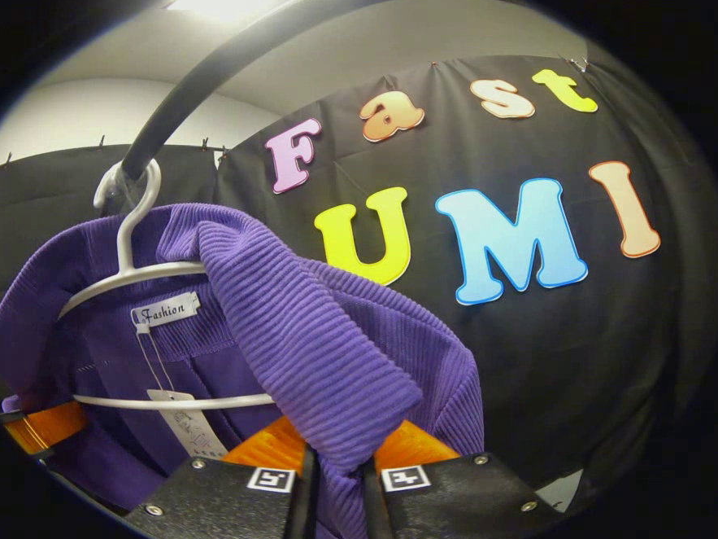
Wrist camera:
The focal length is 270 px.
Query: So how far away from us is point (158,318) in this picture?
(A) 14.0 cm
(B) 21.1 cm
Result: (A) 14.0 cm
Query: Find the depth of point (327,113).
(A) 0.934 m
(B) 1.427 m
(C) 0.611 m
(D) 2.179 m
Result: (A) 0.934 m
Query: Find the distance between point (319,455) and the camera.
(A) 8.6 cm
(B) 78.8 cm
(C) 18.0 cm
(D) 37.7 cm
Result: (A) 8.6 cm
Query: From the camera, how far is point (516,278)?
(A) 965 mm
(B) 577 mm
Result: (B) 577 mm
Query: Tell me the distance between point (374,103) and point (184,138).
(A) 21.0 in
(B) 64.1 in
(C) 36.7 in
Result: (B) 64.1 in
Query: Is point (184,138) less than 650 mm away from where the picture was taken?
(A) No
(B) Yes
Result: (A) No
